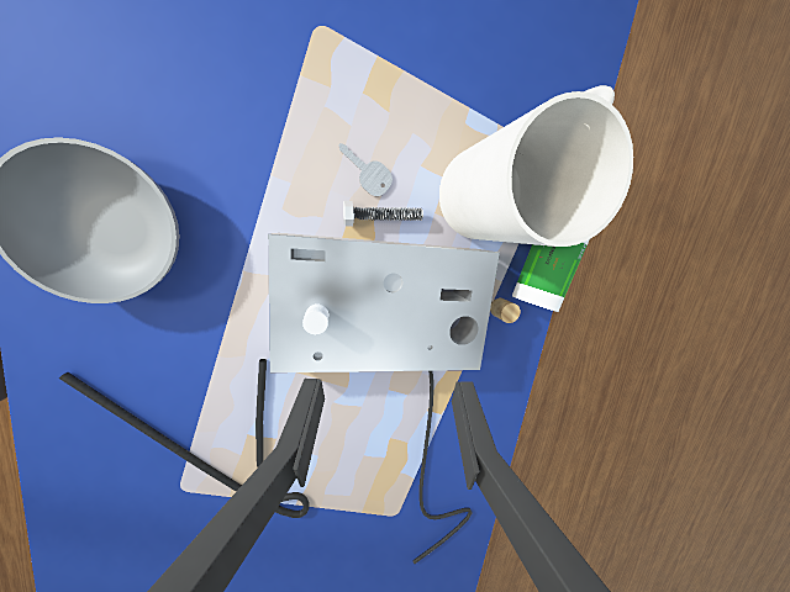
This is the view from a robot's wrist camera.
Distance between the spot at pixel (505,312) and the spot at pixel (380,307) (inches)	5
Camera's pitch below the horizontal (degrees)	73
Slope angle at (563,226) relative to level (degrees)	90
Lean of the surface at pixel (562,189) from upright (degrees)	0
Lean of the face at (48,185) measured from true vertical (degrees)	50
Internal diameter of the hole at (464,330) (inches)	1
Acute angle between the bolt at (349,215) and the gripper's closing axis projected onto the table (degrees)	2
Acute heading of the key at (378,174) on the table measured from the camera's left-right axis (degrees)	41
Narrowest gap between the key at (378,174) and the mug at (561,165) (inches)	2
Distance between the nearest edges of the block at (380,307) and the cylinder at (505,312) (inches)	1
